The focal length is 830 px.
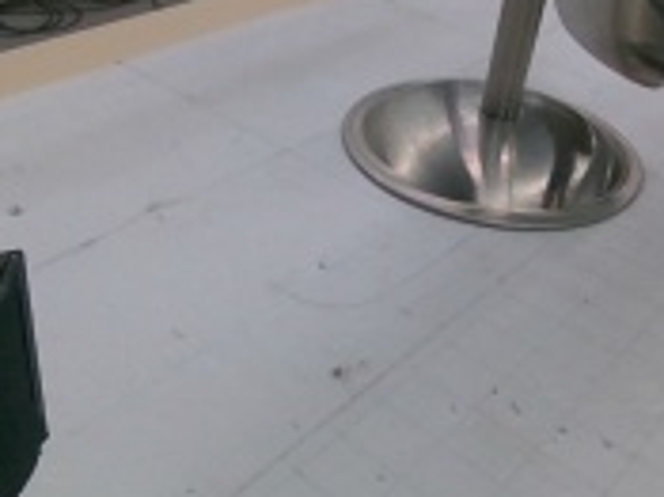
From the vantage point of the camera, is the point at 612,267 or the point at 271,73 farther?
the point at 271,73

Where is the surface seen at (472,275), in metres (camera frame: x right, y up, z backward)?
(0.056, -0.010, -0.328)

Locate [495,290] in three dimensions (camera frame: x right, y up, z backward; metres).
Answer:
(0.064, -0.016, -0.322)

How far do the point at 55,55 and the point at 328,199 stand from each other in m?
0.20

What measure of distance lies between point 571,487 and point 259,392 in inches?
3.99

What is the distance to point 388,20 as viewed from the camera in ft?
1.78

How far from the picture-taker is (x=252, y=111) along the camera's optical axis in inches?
16.79

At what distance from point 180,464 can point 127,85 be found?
25.4cm

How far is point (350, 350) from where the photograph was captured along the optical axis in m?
0.29

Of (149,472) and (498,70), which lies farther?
(498,70)

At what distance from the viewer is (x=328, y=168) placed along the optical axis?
15.19 inches

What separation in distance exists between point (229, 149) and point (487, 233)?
0.13 metres

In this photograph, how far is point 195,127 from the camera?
0.41 metres

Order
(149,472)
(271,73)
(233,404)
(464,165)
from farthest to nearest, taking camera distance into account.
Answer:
(271,73)
(464,165)
(233,404)
(149,472)

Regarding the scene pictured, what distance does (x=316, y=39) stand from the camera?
0.51m

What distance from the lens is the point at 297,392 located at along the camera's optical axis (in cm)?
27.1

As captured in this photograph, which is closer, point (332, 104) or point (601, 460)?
point (601, 460)

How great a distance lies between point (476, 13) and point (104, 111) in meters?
0.28

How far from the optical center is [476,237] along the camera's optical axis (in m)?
0.35

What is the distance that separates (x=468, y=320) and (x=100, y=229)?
0.494ft

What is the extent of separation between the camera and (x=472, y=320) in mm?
307

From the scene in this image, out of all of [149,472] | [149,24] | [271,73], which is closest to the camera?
[149,472]

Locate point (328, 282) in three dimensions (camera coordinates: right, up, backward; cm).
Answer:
(-0.1, -1.3, -31.8)
